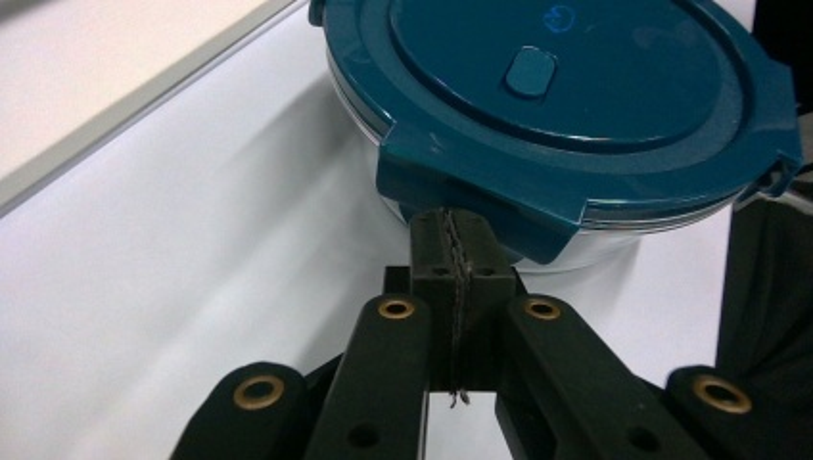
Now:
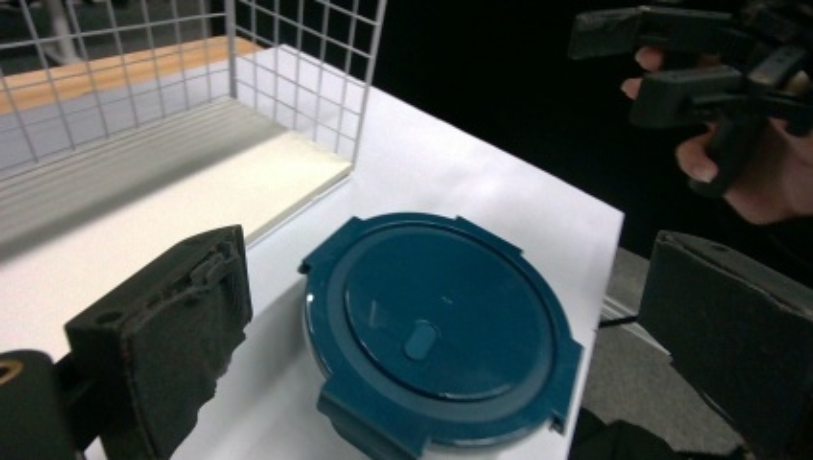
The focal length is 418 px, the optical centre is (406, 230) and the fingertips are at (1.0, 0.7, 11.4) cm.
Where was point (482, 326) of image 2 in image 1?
[622, 50]
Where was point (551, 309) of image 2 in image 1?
[723, 27]
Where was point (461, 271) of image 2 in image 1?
out of view
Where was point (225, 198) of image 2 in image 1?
out of view
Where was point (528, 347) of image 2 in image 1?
[703, 75]
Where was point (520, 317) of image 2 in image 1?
[677, 39]
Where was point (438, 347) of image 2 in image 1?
[561, 79]
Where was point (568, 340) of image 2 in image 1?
[765, 61]
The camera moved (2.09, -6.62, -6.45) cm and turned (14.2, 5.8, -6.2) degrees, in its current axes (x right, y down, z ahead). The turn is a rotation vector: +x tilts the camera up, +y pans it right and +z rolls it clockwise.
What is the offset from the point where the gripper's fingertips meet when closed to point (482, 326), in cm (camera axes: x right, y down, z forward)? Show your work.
Same point in image 1: (622, 50)
Lens distortion: small
Corrected for the turn = (622, 50) rotated by (-14.2, -5.8, 6.2) degrees = (570, 187)
Parallax in y = 187 − 326 = -139 px
Pixels from centre = 187 − 230 = -43 px
Depth = (focal length × move down − pixels from centre × move ahead) ÷ parallax = (418 × (-6.62) − (-43) × (-6.45)) ÷ (-139) = (-2767.16 − 277.35) ÷ (-139) = -3044.51 ÷ (-139) = 21.9 cm
Right of the camera = (x − centre x) × depth ÷ focal length = (482 − 406) × 21.9 ÷ 418 = 4.0 cm
Down from the camera = (y − centre y) × depth ÷ focal length = (326 − 230) × 21.9 ÷ 418 = 5.0 cm
From the fingertips = (right, down, depth) − fingertips = (4.0, 5.0, 21.9) − (1.0, 0.7, 11.4) = (3.0, 4.3, 10.5) cm
Between the fingers? no
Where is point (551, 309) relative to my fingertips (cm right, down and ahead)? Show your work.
Same point in image 1: (723, 27)
Lens distortion: small
Corrected for the turn = (723, 27) rotated by (-14.2, -5.8, 6.2) degrees = (654, 180)
Parallax in y = 180 − 309 = -129 px
Pixels from centre = 180 − 230 = -50 px
Depth = (focal length × move down − pixels from centre × move ahead) ÷ parallax = (418 × (-6.62) − (-50) × (-6.45)) ÷ (-129) = (-2767.16 − 322.5) ÷ (-129) = -3089.66 ÷ (-129) = 24.0 cm
Right of the camera = (x − centre x) × depth ÷ focal length = (551 − 406) × 24.0 ÷ 418 = 8.3 cm
Down from the camera = (y − centre y) × depth ÷ focal length = (309 − 230) × 24.0 ÷ 418 = 4.5 cm
From the fingertips = (right, down, depth) − fingertips = (8.3, 4.5, 24.0) − (1.0, 0.7, 11.4) = (7.3, 3.8, 12.6) cm
Between the fingers? no
